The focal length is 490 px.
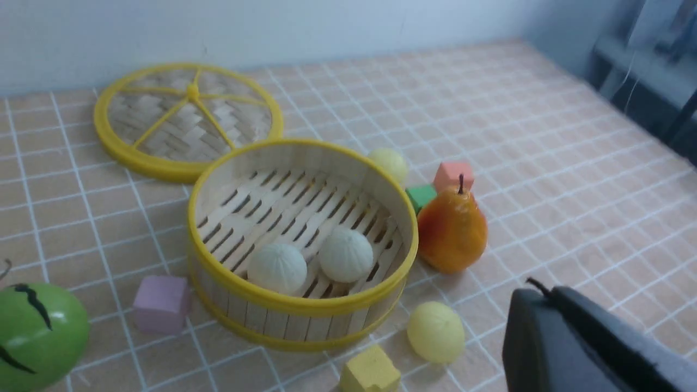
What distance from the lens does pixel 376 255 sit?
486 millimetres

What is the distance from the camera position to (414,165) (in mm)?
673

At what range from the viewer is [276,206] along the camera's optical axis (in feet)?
1.679

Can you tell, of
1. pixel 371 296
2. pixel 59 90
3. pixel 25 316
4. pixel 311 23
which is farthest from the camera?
pixel 311 23

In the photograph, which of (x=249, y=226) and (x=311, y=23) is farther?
(x=311, y=23)

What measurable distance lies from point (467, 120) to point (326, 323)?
1.637 ft

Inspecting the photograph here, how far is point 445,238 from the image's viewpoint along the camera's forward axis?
0.494 meters

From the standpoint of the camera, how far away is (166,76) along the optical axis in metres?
0.644

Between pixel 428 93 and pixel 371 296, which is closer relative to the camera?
pixel 371 296

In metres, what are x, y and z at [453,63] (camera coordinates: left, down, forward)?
(-0.197, -0.266, 0.944)

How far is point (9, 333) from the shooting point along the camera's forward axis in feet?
1.031

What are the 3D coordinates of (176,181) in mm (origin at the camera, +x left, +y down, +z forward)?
(192, -23, 542)

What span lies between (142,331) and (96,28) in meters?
0.404

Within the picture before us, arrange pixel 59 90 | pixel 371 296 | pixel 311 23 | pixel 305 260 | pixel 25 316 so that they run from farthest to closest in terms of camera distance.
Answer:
1. pixel 311 23
2. pixel 59 90
3. pixel 305 260
4. pixel 371 296
5. pixel 25 316

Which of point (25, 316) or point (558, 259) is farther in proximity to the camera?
point (558, 259)

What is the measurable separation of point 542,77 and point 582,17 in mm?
324

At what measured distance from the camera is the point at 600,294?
21.95 inches

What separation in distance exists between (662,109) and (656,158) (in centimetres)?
50.5

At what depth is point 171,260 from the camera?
1.534 feet

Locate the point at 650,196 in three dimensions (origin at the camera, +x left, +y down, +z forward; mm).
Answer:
(-450, -9, 741)

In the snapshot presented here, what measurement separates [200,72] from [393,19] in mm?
369

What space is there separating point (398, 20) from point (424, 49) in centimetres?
10.9

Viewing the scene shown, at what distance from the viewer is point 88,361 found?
1.249 ft
